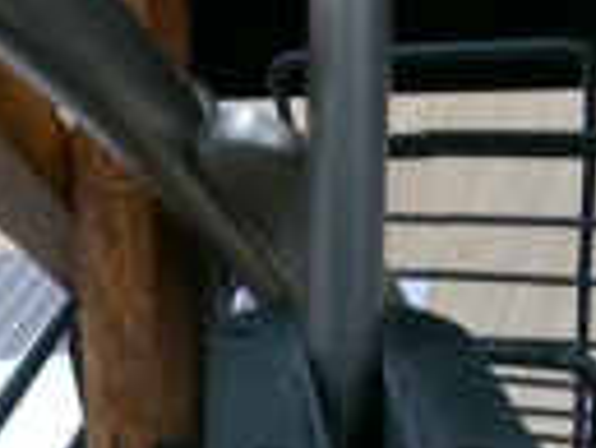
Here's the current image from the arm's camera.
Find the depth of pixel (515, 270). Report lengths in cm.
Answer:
Roughly 37.6 cm from the viewpoint.
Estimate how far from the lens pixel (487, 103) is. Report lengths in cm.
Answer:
Depth: 48.4 cm.
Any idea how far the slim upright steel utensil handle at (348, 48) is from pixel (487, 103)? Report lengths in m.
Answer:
~0.407 m
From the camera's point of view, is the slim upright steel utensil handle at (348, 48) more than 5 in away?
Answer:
No
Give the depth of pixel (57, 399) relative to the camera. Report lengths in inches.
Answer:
That's 13.5 in.
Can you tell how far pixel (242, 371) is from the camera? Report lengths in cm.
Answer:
The depth is 8.9 cm.
